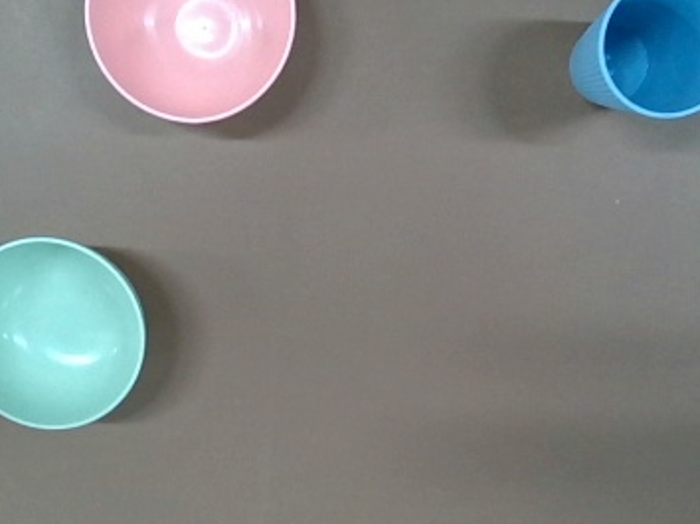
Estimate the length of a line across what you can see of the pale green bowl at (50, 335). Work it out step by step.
Physical size ≈ 13.4 cm
Opposite edges: (47, 238), (47, 428)
Apparent size = 428 - 238 = 190 px
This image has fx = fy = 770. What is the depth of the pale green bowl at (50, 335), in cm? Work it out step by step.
Depth = focal length · physical size / apparent size = 770 · 13.4 / 190 = 54.3 cm
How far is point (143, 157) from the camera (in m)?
0.554
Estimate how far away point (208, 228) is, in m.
0.561
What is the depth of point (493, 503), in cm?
58.8
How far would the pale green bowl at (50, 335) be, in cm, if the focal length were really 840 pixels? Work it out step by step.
Depth = focal length · physical size / apparent size = 840 · 13.4 / 190 = 59.2 cm
